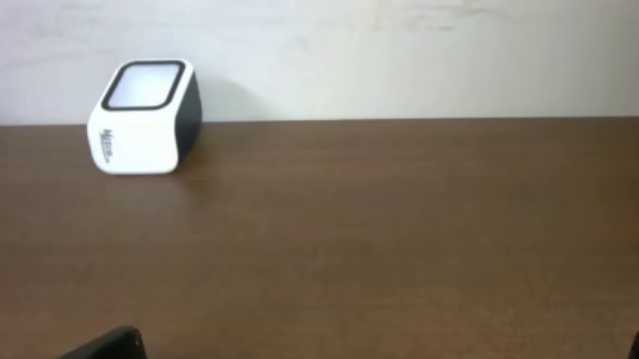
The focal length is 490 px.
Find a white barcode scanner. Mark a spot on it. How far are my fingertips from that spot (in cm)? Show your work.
Where the fingertips would meet: at (382, 354), depth: about 9.5 cm
White barcode scanner: at (145, 116), depth: about 49.1 cm
Ahead = object depth - fingertip depth = 49.1 - 9.5 = 39.6 cm
Right of the fingertips: about -24.1 cm
Down from the fingertips: about -9.5 cm
Total distance = sqrt(ahead^2 + right^2 + down^2) = sqrt(39.6^2 + (-24.1)^2 + (-9.5)^2) = 47.3 cm
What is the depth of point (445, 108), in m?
0.628
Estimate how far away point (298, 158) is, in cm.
54.0
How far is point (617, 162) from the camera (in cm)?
52.4
